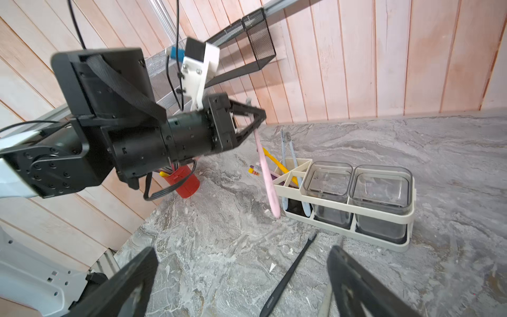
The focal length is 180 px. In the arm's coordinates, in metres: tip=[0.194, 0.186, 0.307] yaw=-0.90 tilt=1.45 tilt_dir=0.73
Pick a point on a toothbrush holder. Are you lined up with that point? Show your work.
Toothbrush holder: at (383, 210)
Going straight down, the gripper lands: below the picture
Error right in the picture ≈ 0.138 m
Error up in the picture ≈ 0.130 m
Picture right, in the arm's axes = (cos(yaw), sin(yaw)) = (cos(-0.90), sin(-0.90)) = (0.622, -0.783)
Picture up, in the arm's axes = (-sin(yaw), cos(yaw)) = (0.783, 0.622)
Move = error right × picture right + error up × picture up = 0.138 × (0.622, -0.783) + 0.130 × (0.783, 0.622) = (0.188, -0.027) m
Target = tip + move = (0.194, 0.186) + (0.188, -0.027) = (0.382, 0.159) m
Length of the move = √(0.188² + (-0.027)²) = 0.190 m
Lined up (within 0.02 m)? 0.190 ≥ 0.02, so no
